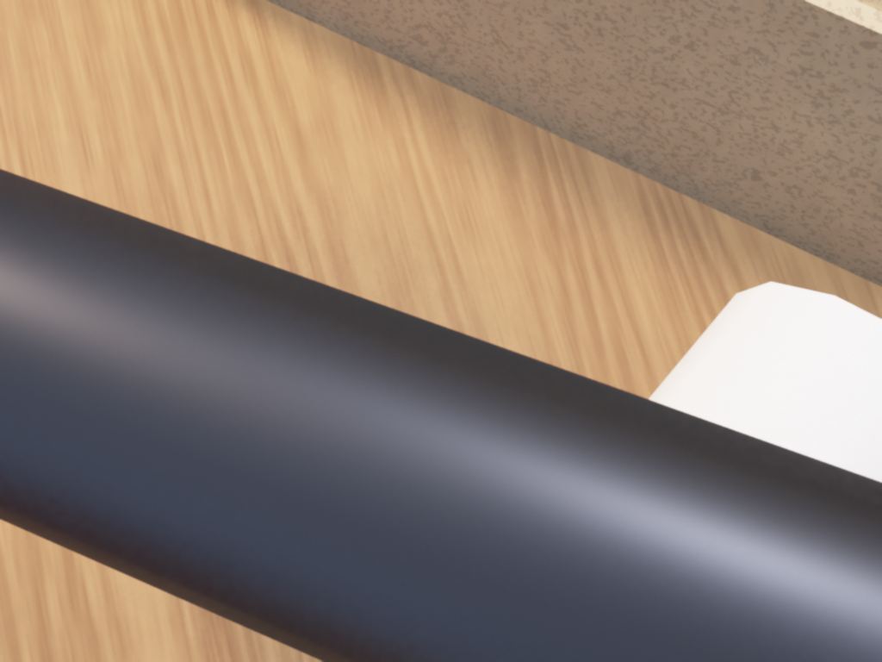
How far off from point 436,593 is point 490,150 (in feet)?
1.135

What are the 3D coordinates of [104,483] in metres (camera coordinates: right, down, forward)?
(-0.069, 0.031, 0.245)

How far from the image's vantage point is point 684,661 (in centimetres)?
21.4

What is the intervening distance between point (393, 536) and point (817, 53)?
0.251 m

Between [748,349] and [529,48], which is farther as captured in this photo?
[529,48]

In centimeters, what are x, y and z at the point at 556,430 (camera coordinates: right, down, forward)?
(2.3, 1.9, 23.3)

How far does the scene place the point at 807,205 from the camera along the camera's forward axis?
1.616 feet

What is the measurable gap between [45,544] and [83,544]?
25.8cm

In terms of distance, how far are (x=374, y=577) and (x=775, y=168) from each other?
0.309 meters

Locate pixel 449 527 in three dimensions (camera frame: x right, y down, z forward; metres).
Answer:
(0.002, 0.037, 0.225)

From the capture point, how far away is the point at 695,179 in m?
0.520

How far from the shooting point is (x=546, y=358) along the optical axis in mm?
520

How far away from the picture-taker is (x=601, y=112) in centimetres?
50.6

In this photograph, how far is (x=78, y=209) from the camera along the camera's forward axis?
275 mm

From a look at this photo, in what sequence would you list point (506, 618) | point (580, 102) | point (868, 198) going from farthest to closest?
point (580, 102) → point (868, 198) → point (506, 618)

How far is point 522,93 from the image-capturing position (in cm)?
52.6

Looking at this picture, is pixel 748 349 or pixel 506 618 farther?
pixel 748 349

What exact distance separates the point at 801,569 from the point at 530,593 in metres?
0.049

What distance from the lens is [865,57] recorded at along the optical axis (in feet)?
1.265

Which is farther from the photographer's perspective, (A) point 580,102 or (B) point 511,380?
(A) point 580,102

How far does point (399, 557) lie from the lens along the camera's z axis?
22.8 cm

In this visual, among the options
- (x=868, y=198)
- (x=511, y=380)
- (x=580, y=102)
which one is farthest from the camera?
(x=580, y=102)

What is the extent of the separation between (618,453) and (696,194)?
0.324 m
